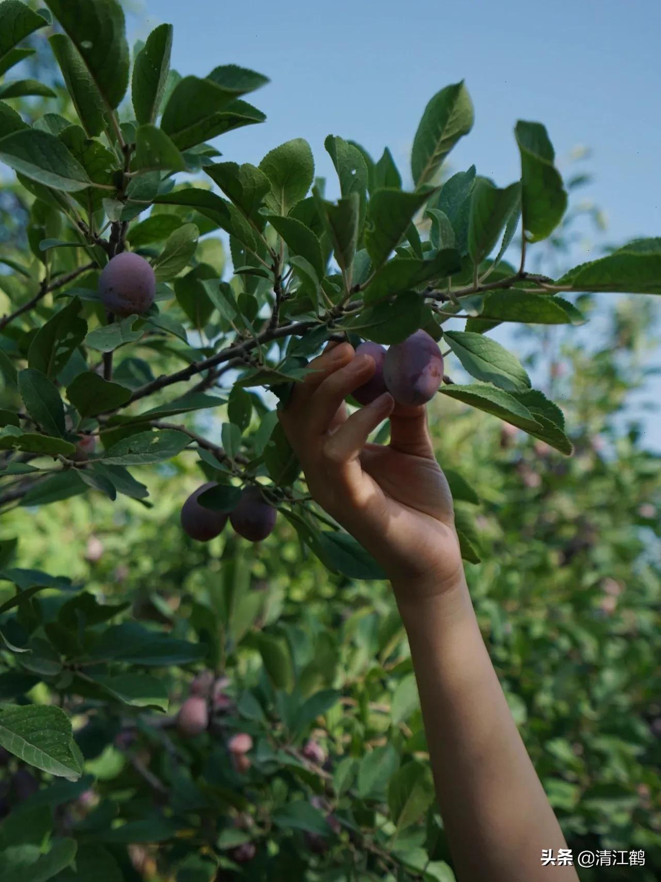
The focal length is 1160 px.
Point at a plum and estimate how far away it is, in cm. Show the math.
Pixel: (413, 369)
Endpoints: (406, 405), (421, 330)
Apparent span = √((421 − 406)² + (405 − 330)²) = 76 px
Physical span ≈ 4.0 cm
Distance from the camera = focal length × physical span / apparent span = 1160 × 4.0 / 76 = 61.1 cm
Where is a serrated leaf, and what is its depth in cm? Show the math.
Pixel: (440, 131)
Endpoints: (415, 185), (462, 80)
Apparent span = √((462 − 415)² + (185 − 80)²) = 115 px
Physical span ≈ 6.3 cm
Distance from the camera = focal length × physical span / apparent span = 1160 × 6.3 / 115 = 63.5 cm
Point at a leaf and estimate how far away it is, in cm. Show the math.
Pixel: (509, 413)
Endpoints: (442, 386), (569, 443)
Apparent span = √((569 − 442)² + (443 − 386)²) = 139 px
Physical span ≈ 7.1 cm
Distance from the camera = focal length × physical span / apparent span = 1160 × 7.1 / 139 = 59.3 cm
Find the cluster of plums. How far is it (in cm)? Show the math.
Pixel: (240, 518)
Endpoints: (182, 517), (276, 516)
Apparent span = √((276 − 182)² + (517 − 516)²) = 94 px
Physical span ≈ 5.9 cm
Distance from the camera = focal length × physical span / apparent span = 1160 × 5.9 / 94 = 72.8 cm
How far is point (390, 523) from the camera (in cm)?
69.8
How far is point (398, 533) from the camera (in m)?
0.704
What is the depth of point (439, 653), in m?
0.747
